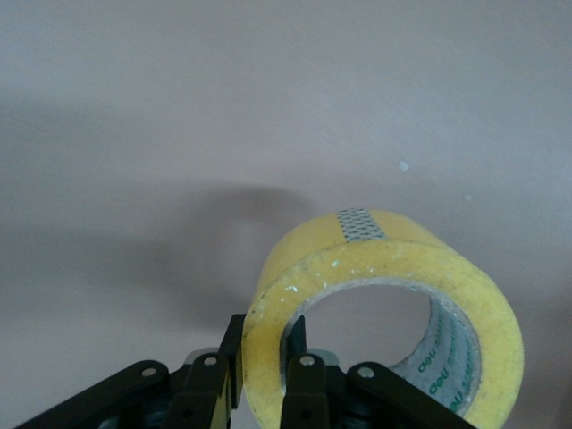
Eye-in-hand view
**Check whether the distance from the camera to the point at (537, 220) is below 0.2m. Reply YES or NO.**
NO.

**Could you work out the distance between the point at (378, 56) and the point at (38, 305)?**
Looks like 0.292m.

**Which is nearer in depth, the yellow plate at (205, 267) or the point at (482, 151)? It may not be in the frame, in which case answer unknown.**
unknown

